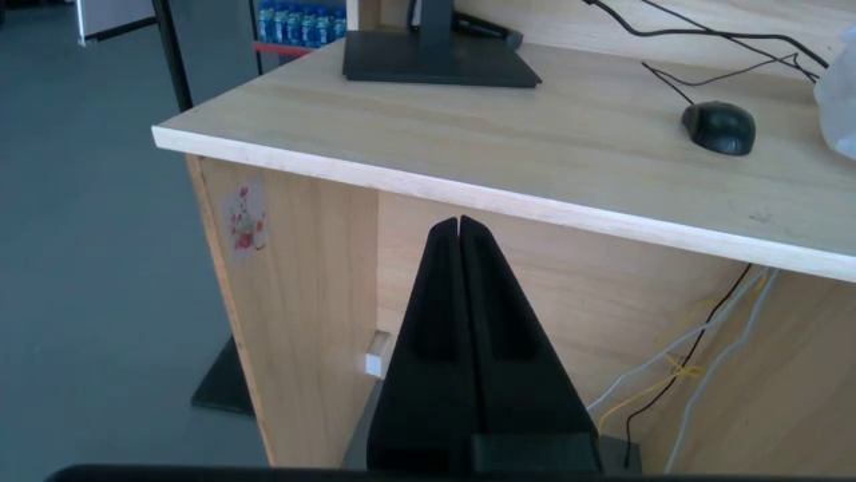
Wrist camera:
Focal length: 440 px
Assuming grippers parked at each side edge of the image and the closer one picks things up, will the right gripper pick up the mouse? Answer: Yes
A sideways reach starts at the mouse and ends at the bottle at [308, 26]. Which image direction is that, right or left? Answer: Left
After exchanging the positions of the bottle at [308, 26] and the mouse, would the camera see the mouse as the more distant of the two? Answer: Yes
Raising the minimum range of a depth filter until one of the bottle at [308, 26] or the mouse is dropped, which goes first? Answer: The mouse
